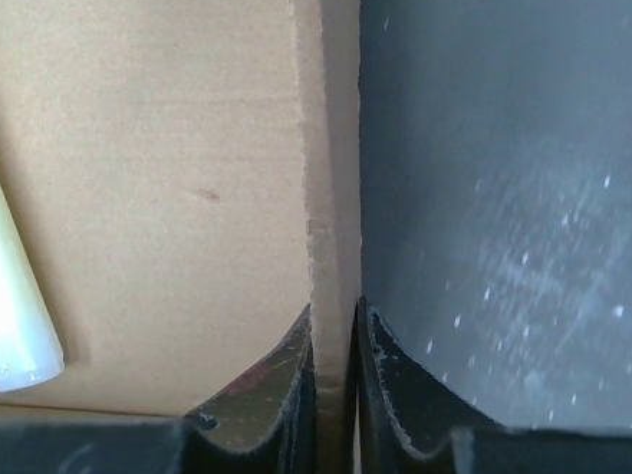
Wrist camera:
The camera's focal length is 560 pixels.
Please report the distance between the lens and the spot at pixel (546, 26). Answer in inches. 5.7 inches
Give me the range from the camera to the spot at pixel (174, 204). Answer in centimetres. 16.4 centimetres
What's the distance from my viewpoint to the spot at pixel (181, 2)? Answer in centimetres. 15.1 centimetres
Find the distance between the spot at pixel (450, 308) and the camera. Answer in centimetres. 16.5 centimetres
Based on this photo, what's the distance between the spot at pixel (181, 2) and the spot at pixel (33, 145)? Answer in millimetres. 62 millimetres
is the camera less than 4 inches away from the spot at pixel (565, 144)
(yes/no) no
